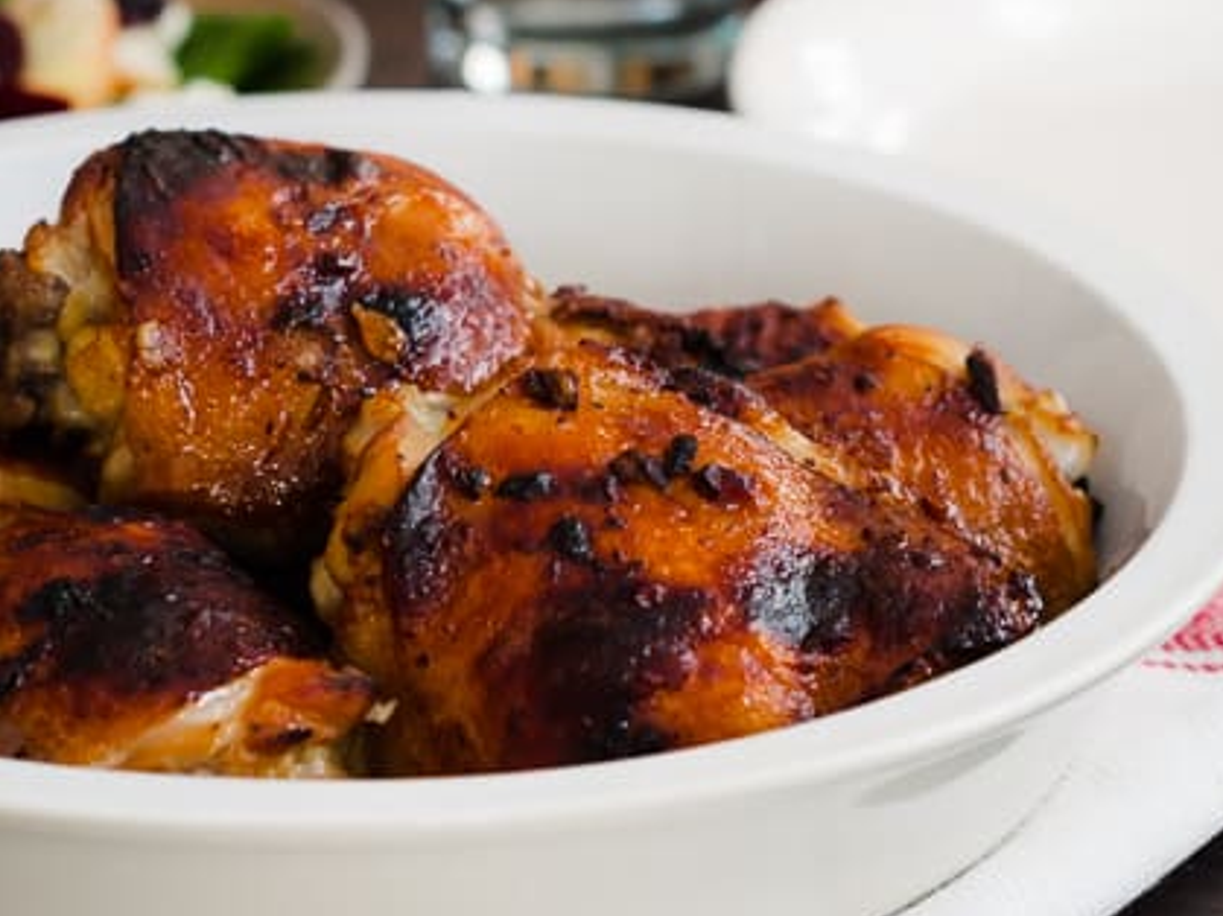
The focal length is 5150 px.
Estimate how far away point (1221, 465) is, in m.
0.698
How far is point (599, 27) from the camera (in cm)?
97.1
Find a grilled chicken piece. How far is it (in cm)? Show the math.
Position in the image: (631, 570)
Edge pixels: (322, 558), (1034, 587)
Size in the image = sqrt((1034 - 322)**2 + (587 - 558)**2) = 713 px
True size ~ 9.1 cm
Depth = focal length * true size / size in the image = 5150 * 9.1 / 713 = 65.7 cm
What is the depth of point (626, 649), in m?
0.646
